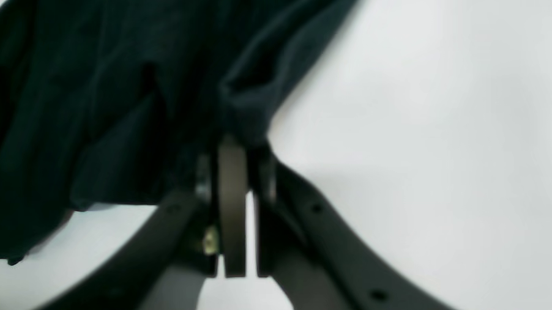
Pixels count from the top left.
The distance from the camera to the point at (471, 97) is 15.1 centimeters.
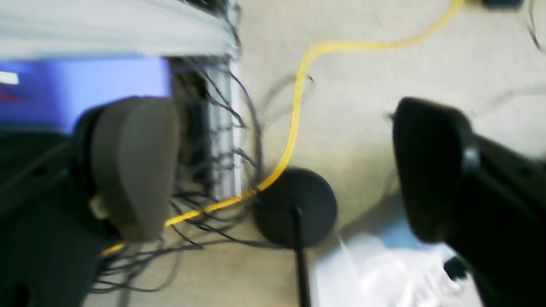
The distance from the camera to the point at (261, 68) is 83.6 centimeters.
